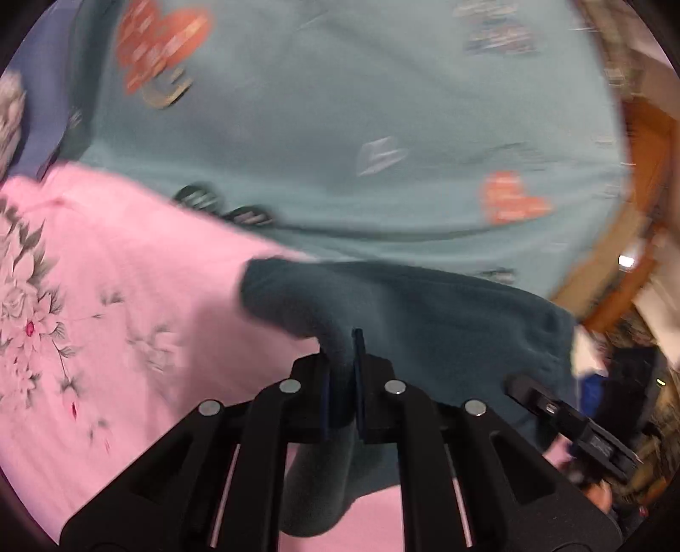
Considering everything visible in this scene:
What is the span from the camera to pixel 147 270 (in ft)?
0.681

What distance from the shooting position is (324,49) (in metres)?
0.205

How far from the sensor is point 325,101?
0.815ft

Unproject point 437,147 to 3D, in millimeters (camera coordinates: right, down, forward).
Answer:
(131, -163, 305)

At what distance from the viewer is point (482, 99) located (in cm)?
25.8

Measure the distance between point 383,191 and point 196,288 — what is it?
10.16 inches

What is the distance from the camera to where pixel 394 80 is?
0.238 metres

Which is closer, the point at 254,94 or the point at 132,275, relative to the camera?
the point at 132,275

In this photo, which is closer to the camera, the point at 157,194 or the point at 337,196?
the point at 157,194

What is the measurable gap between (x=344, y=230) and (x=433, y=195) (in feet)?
0.456

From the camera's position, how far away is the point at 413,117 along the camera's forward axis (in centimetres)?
27.3

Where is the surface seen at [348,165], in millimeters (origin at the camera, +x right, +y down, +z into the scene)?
(11, -129, 306)

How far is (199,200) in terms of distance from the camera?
0.930ft

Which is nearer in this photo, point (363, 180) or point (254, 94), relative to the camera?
point (254, 94)

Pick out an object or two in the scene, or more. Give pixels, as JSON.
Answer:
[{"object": "pink floral blanket", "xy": [106, 319]}, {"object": "dark teal pants", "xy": [425, 323]}]

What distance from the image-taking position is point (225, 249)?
0.272m

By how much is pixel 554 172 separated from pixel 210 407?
0.580 metres

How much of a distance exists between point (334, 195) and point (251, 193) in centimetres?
10.7
